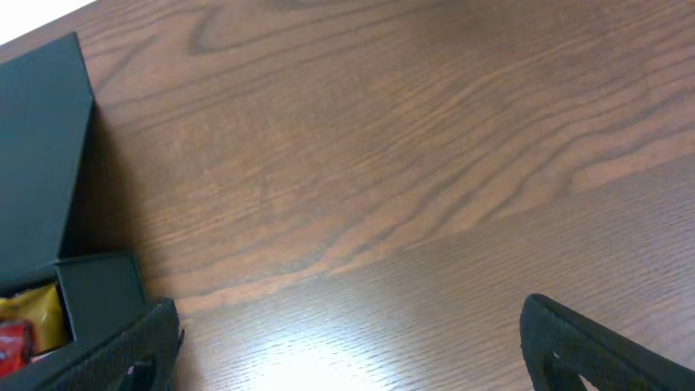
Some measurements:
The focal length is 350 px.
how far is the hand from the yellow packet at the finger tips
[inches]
15.5
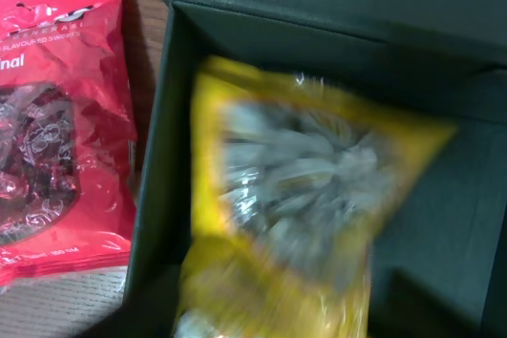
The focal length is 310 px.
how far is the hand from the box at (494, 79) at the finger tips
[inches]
4.5
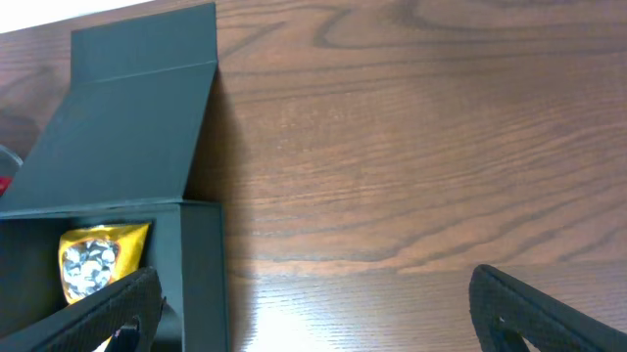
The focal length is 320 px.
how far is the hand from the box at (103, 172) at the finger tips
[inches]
11.6
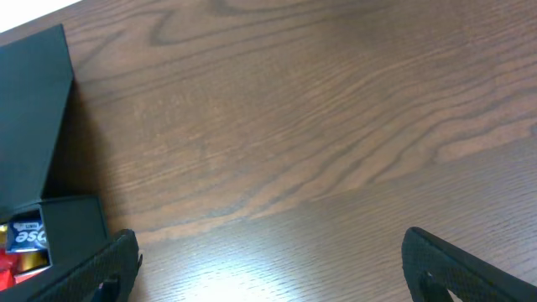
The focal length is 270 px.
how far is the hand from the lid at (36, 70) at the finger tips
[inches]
17.7
